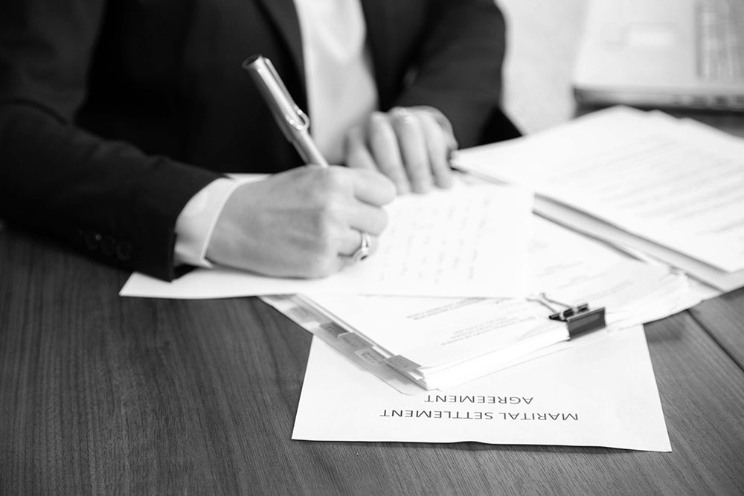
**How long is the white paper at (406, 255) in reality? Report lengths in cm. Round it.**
About 26 centimeters.

